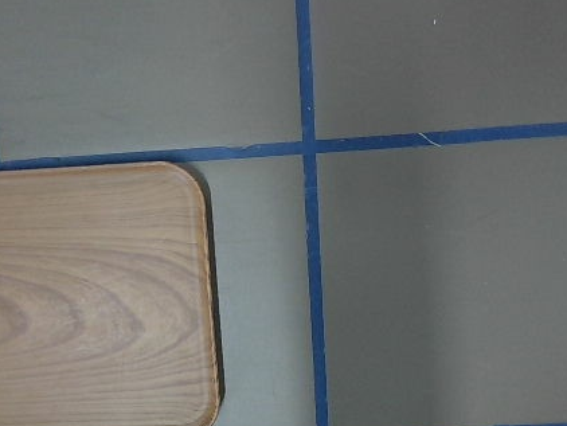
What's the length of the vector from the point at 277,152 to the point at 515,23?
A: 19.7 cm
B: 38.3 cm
A: 19.7 cm
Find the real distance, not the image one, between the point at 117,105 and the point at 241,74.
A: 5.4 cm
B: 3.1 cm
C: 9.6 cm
C: 9.6 cm
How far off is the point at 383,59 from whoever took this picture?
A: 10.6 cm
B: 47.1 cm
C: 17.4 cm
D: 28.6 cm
B: 47.1 cm
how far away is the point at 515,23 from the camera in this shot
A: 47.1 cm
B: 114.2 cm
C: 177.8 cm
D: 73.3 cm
A: 47.1 cm
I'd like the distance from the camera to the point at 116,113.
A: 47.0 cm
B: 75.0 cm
A: 47.0 cm
